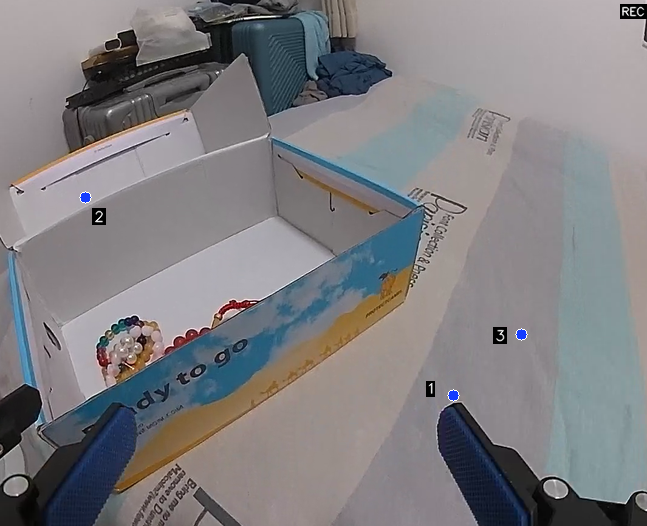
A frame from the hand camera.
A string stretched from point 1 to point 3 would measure 13.2 cm.
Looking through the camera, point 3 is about 38.0 cm away.
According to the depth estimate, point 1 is 31.4 cm from the camera.
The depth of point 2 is 50.9 cm.
